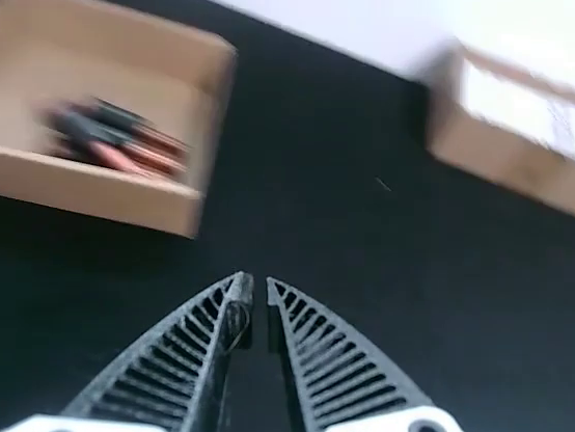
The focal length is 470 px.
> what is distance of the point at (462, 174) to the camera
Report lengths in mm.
399 mm
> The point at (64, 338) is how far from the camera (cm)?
23.4 cm
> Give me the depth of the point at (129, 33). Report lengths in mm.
344 mm
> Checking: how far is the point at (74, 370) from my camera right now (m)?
0.226 m
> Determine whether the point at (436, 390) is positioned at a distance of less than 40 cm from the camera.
Yes
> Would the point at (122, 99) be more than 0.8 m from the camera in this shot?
No
